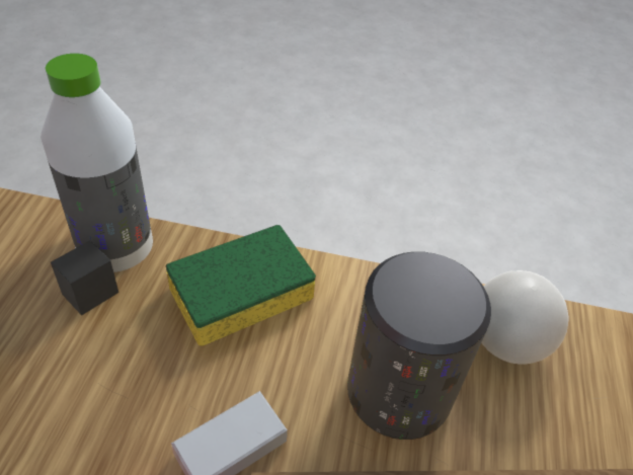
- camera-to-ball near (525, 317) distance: 16.3 inches
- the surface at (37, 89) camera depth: 78.3 inches
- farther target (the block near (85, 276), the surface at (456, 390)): the block near (85, 276)
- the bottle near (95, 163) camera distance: 16.3 inches
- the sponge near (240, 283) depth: 18.0 inches
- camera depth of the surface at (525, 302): 16.4 inches
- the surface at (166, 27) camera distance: 90.5 inches
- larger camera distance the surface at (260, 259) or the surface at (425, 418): the surface at (260, 259)
